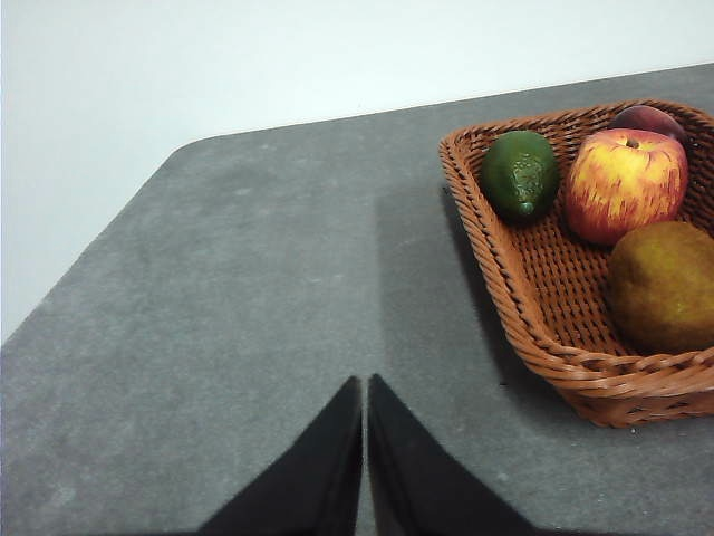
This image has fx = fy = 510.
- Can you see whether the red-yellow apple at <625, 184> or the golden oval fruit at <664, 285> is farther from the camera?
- the red-yellow apple
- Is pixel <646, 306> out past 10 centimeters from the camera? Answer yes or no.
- yes
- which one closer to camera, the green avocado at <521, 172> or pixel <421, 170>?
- the green avocado at <521, 172>
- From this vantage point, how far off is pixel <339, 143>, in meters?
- 0.622 meters
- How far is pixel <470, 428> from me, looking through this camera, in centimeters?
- 24.8 centimeters
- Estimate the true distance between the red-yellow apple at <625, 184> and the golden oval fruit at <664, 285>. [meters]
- 0.084 meters
